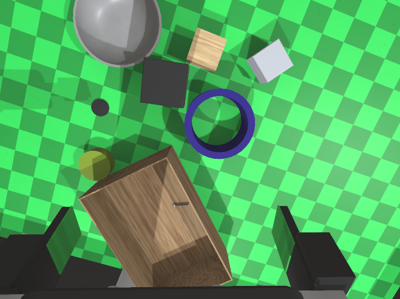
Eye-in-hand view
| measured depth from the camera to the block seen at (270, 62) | 31.8 cm |
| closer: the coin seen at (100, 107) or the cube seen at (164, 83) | the cube |
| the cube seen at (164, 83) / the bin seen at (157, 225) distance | 23.6 cm |
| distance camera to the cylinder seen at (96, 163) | 36.3 cm |
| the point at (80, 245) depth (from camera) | 41.7 cm |
